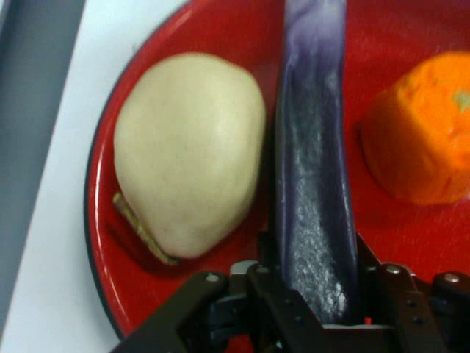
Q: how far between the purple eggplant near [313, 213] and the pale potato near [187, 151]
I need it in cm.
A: 6.3 cm
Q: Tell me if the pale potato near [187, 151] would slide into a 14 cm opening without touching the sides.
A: Yes.
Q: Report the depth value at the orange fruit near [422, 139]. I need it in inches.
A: The orange fruit near [422, 139] sits about 7.5 in away.
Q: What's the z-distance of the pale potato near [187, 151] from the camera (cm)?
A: The camera is 19.2 cm from the pale potato near [187, 151].
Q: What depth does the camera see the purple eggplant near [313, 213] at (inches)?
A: Roughly 6.3 in from the viewpoint.
